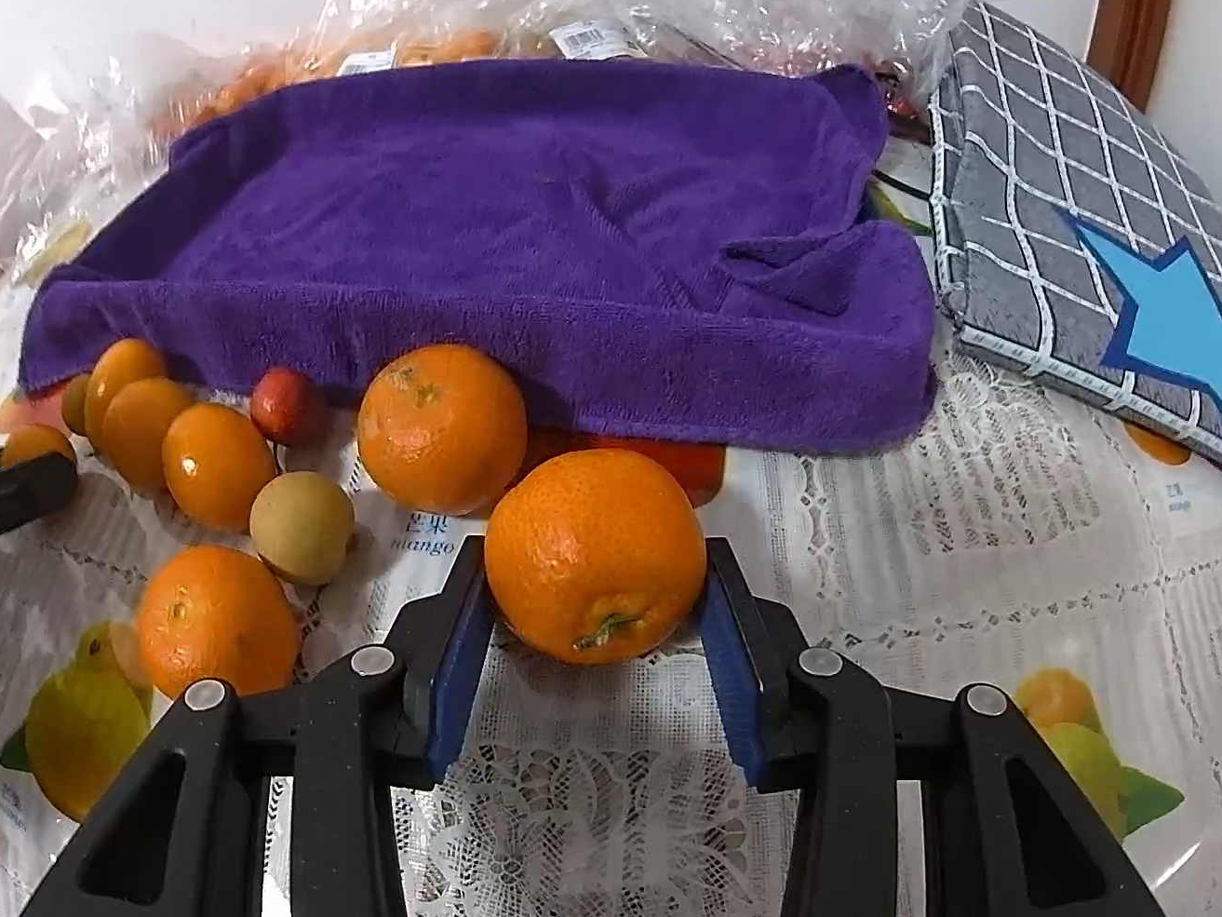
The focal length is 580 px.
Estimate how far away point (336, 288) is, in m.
0.141
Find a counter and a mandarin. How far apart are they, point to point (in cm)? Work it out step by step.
Counter: at (910, 546), depth ≈ 12.7 cm
Mandarin: at (594, 553), depth ≈ 9.4 cm
Offset in the image plane ≈ 8.1 cm
Depth offset = 12.7 − 9.4 = 3.3 cm
Distance = √(offset in the image plane² + depth offset²) = √(8.1² + 3.3²) = 8.7 cm
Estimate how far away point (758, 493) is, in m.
0.142
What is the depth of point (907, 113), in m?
0.281
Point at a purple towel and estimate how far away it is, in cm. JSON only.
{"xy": [491, 239], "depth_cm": 20.9}
